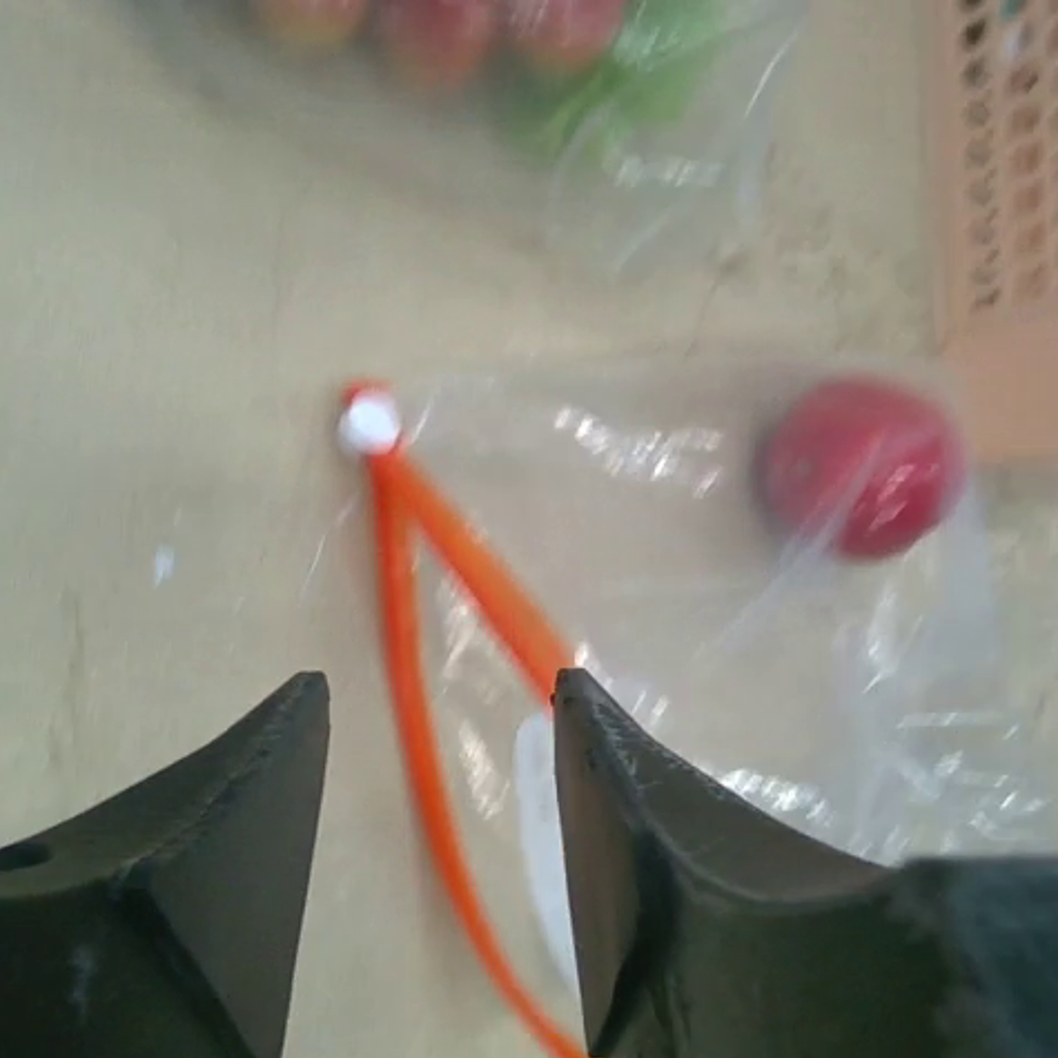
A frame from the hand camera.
Operator: What's the camera depth reading for the round red apple at x=865, y=462? A rough figure will do.
Robot: Estimated at 32cm.
Operator: To grasp the round red apple at x=865, y=462, what opening width is needed? A rough figure will do.
Robot: Probably around 7cm.
